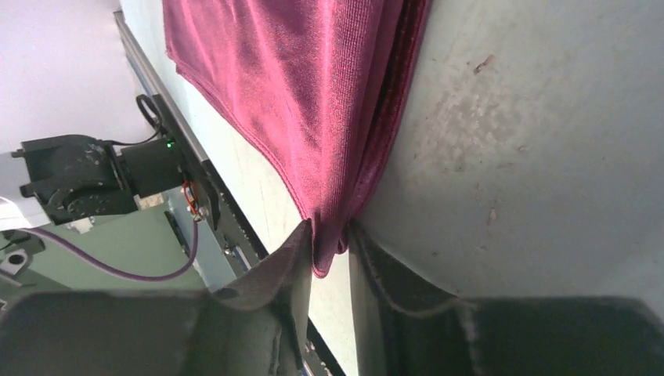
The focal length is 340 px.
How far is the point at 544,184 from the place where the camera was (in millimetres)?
77

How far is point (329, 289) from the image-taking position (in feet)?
0.665

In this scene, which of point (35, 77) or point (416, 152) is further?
point (35, 77)

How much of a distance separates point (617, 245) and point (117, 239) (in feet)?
3.213

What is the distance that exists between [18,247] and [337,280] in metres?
0.882

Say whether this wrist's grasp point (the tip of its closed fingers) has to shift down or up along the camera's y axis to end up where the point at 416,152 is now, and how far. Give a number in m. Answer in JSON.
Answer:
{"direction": "up", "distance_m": 0.028}

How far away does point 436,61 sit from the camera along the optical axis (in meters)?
0.089

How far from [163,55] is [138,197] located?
0.531 feet

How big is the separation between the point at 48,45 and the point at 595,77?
70.2 cm

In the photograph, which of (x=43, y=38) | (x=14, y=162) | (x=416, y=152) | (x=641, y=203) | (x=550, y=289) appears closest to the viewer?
(x=641, y=203)

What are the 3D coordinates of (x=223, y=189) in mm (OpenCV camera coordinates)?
(-115, 1, 348)

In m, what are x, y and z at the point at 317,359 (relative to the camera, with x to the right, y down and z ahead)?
(-0.014, 0.136, 0.266)

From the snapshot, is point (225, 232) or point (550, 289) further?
point (225, 232)

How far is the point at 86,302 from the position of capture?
0.032 meters

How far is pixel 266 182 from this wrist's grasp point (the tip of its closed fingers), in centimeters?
9.3

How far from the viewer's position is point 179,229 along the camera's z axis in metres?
0.859

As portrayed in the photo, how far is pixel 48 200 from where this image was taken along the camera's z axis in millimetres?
320

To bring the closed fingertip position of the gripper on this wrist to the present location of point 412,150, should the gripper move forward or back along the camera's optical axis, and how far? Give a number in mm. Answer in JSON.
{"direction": "back", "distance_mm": 42}

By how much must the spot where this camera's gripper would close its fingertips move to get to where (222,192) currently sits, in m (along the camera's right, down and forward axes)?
(-0.114, -0.013, 0.199)

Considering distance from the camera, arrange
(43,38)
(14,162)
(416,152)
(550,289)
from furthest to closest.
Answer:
(43,38) → (14,162) → (416,152) → (550,289)

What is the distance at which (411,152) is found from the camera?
108 mm

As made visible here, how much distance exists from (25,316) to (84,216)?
0.397 m

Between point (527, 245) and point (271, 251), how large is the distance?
0.072 metres

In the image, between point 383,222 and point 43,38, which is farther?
point 43,38

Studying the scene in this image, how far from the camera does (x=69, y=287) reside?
2.826ft

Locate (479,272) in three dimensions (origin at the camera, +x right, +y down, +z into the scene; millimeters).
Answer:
(44, 26, 102)

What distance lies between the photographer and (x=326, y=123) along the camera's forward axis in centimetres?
12.0
